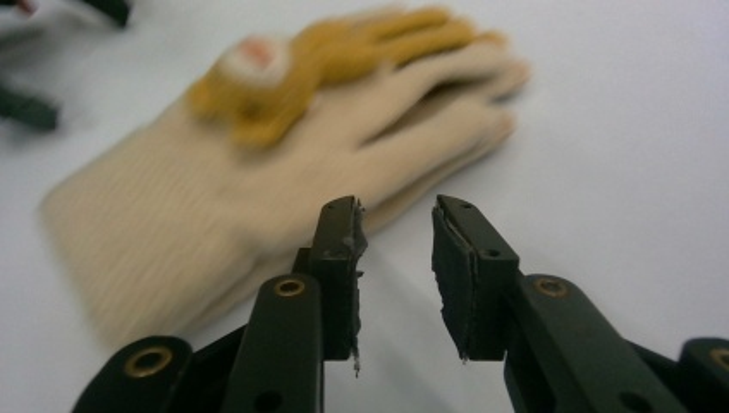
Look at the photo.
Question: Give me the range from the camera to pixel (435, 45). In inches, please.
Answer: approximately 7.2 in

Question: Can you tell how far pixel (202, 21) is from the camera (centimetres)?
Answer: approximately 25.0 cm

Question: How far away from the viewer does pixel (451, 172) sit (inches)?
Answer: approximately 6.5 in

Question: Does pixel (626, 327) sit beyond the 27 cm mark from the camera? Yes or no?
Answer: no

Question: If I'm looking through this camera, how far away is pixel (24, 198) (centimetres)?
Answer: approximately 18.3 cm

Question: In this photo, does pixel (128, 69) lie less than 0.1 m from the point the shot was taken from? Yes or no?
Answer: no

